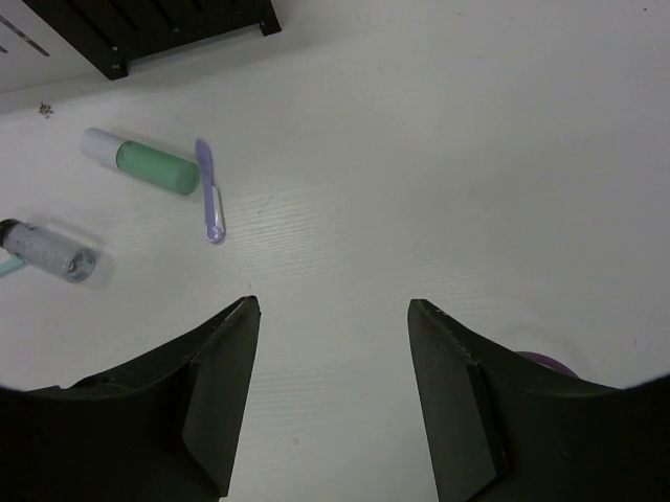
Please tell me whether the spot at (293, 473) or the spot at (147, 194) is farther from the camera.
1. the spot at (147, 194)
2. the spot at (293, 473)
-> 1.
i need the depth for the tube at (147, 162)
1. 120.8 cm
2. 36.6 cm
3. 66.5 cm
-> 2.
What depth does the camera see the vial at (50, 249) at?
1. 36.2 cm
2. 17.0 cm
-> 1.
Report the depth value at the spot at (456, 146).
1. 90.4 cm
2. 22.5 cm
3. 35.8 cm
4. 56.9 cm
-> 3.
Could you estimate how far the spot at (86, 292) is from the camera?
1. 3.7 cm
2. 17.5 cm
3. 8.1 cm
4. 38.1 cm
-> 4.
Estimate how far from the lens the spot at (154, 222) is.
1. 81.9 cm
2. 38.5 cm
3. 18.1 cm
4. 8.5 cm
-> 2.
